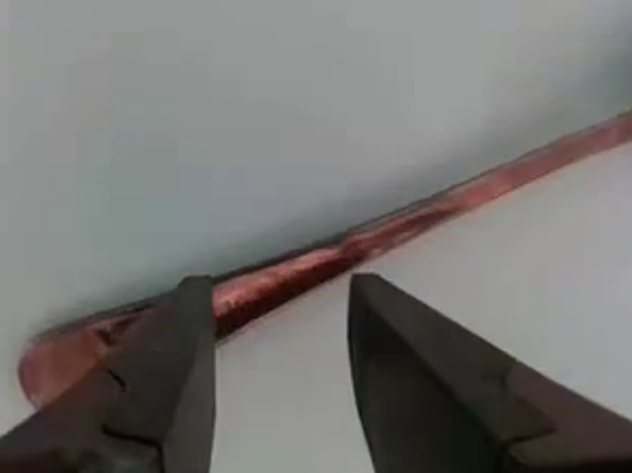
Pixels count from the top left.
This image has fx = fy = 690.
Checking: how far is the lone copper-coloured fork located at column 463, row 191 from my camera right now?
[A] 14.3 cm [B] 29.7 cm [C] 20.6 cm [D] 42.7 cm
[A] 14.3 cm
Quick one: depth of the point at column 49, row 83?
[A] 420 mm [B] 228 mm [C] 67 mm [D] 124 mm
[D] 124 mm
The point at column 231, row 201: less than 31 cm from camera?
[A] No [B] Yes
[B] Yes
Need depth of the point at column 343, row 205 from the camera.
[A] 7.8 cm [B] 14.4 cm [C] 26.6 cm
[B] 14.4 cm
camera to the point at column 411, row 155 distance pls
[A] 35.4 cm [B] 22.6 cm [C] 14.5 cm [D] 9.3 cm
[C] 14.5 cm
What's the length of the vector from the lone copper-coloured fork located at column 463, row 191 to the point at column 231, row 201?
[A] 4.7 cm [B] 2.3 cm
[A] 4.7 cm
